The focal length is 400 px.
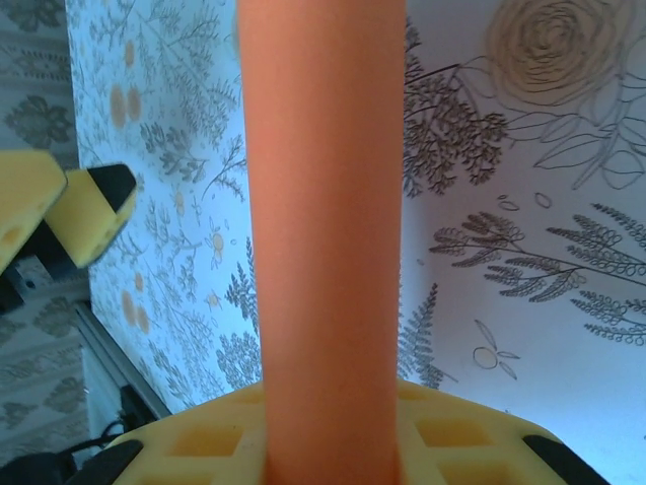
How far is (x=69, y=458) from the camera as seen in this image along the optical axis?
36.5 centimetres

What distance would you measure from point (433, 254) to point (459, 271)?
0.012 m

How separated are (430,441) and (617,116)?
3.76 inches

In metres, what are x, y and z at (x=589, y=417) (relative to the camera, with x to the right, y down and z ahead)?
(0.080, 0.053, 0.117)

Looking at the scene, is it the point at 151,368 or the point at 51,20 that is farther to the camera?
the point at 51,20

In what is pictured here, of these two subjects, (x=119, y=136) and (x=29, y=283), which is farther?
(x=119, y=136)

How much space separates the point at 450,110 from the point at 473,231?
4.2 centimetres

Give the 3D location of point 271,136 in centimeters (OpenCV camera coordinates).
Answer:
(-0.7, -1.4, 5.3)

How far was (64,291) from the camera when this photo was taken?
23.19 inches

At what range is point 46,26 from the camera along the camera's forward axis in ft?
1.588

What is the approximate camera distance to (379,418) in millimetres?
60

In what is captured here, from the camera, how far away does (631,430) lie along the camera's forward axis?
0.362ft

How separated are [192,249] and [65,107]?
38.2cm

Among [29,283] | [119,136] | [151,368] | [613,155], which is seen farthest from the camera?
[151,368]

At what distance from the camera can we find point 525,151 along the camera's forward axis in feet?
0.392

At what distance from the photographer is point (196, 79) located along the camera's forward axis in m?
0.251

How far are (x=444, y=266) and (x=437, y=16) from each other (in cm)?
8.6

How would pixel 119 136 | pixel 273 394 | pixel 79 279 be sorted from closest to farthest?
pixel 273 394
pixel 119 136
pixel 79 279

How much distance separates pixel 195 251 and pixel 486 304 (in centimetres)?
21.4

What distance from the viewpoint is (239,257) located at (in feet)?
0.806

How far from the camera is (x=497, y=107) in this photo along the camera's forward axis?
0.405ft

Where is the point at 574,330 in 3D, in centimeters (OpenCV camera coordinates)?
(7.5, 2.6, 11.7)

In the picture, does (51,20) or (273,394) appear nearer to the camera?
(273,394)
